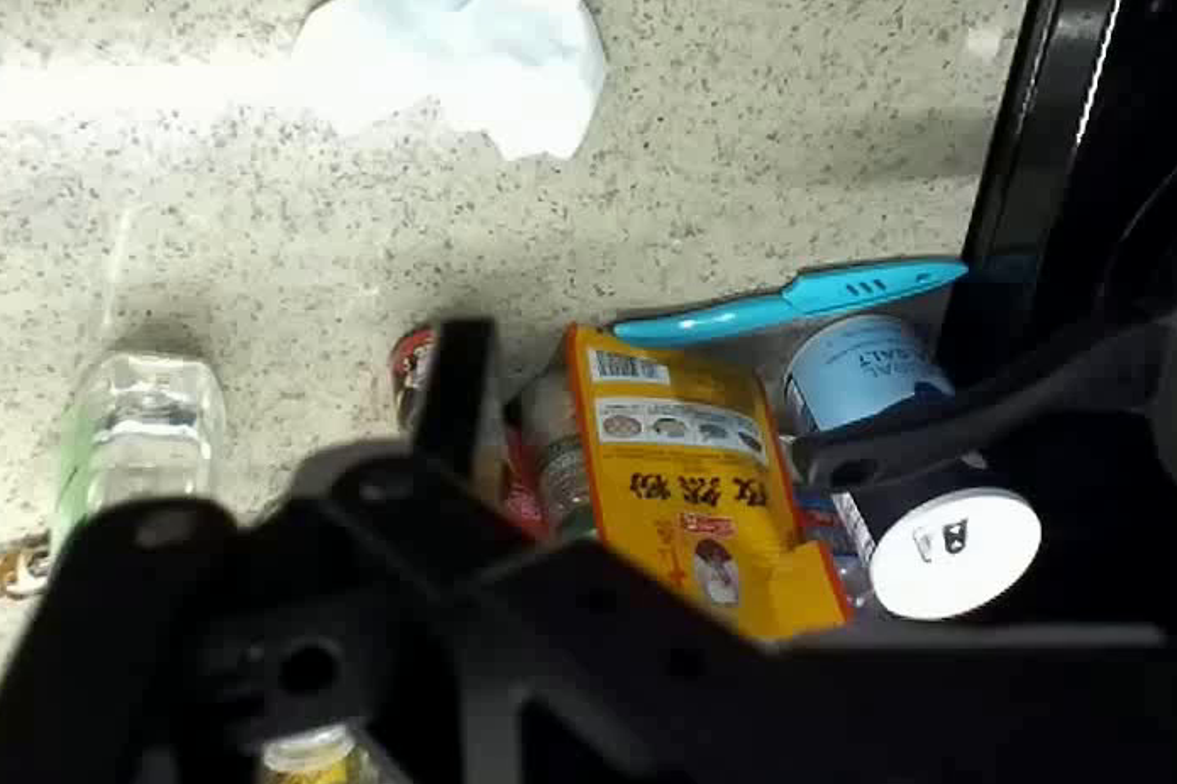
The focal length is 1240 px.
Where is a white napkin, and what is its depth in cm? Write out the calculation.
Location: (463, 27)
Edges: (300, 34), (594, 30)
Size in the image = √((594 − 300)² + (34 − 30)²) = 294 px
Physical size ≈ 12.4 cm
Distance from the camera = focal length × physical size / size in the image = 1240 × 12.4 / 294 = 52.3 cm
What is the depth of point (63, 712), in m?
0.087
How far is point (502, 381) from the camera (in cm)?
65.2
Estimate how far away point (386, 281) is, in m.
0.597
